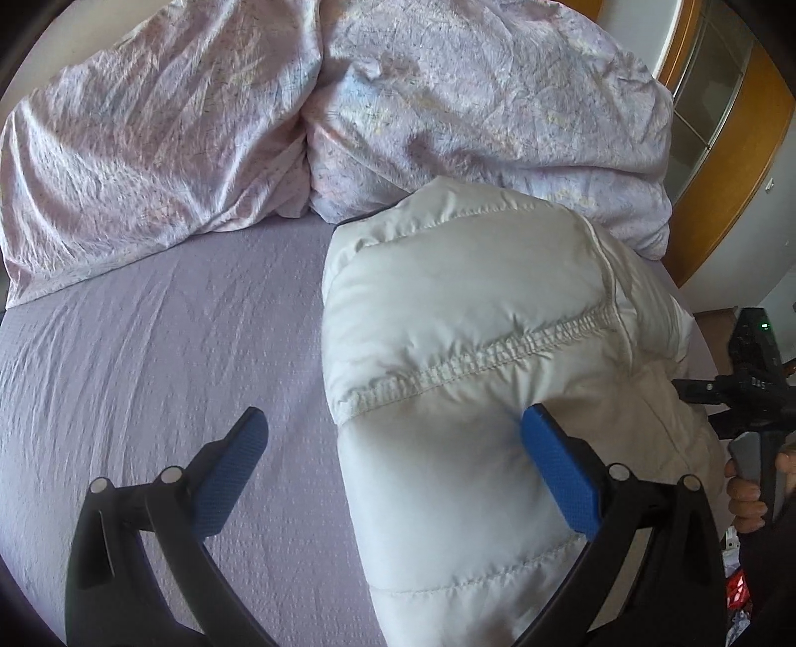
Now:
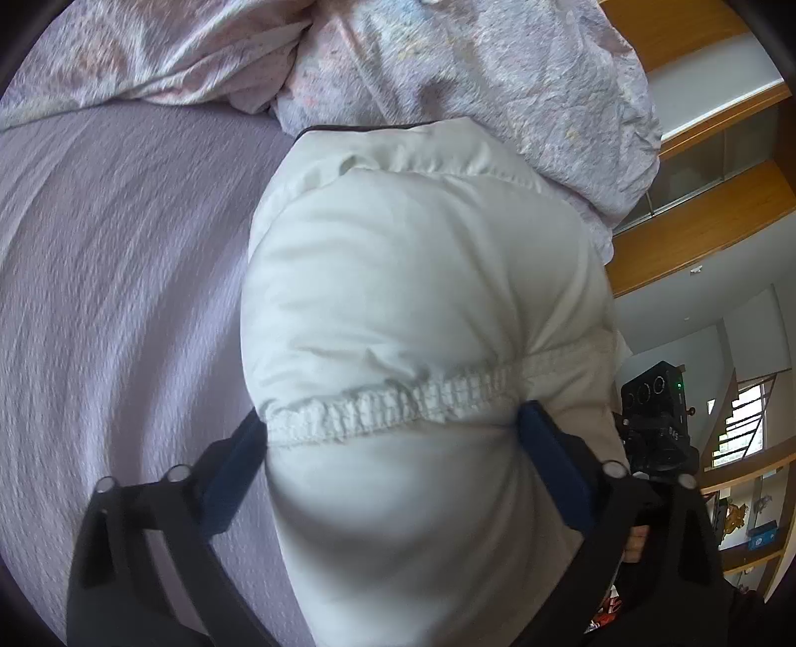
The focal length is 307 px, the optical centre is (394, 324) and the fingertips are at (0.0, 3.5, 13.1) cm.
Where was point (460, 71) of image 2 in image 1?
[427, 120]
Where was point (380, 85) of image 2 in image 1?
[376, 161]
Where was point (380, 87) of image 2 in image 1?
[376, 163]
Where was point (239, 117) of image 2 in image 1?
[290, 222]
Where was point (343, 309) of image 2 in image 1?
[363, 335]
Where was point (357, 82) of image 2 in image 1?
[358, 167]
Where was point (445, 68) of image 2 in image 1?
[413, 125]
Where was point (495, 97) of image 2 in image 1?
[470, 123]
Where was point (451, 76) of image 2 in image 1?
[422, 128]
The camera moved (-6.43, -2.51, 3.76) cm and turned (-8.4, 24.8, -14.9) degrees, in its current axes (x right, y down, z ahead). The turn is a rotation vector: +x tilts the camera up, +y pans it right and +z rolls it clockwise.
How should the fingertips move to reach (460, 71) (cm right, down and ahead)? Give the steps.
Match in image 1: (427, 120)
Lens distortion: large, but it has little effect on this depth
With the camera's turn undone = (427, 120) rotated by (8.4, -24.8, 14.9) degrees = (354, 45)
Parallax in x = 354 - 460 = -106 px
Pixels from centre = 354 - 394 = -40 px
Depth = (focal length × move right - pixels from centre × move ahead) / parallax = (307 × (-6.43) - (-40) × 3.76) / (-106) = (-1974.01 - (-150.4)) / (-106) = -1823.61 / (-106) = 17.2 cm
Right of the camera ≈ 5.1 cm
Down from the camera ≈ -19.5 cm
Offset = (right, down, depth) - fingertips = (5.1, -19.5, 17.2) - (0.0, 3.5, 13.1) = (5.1, -23.0, 4.1) cm
Between the fingers? no
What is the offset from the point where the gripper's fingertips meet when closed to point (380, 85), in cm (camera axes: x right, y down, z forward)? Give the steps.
Match in image 1: (376, 161)
Lens distortion: too large to triangulate
Depth ≈ 17.2 cm
Right of the camera ≈ -1.0 cm
Down from the camera ≈ -17.3 cm
Offset = (right, down, depth) - fingertips = (-1.0, -17.3, 17.2) - (0.0, 3.5, 13.1) = (-1.0, -20.8, 4.1) cm
Between the fingers? no
